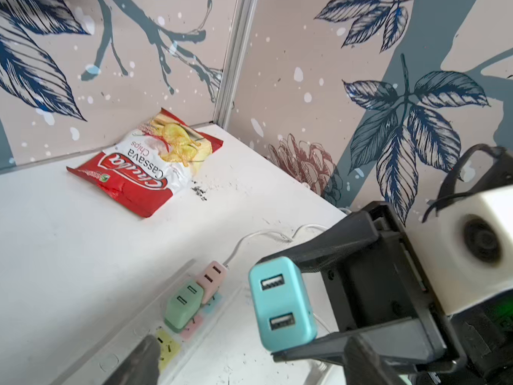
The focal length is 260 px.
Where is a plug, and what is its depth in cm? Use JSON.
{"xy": [286, 325], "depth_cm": 12.7}
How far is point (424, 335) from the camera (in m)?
0.140
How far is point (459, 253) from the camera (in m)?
0.118
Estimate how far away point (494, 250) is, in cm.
10.4
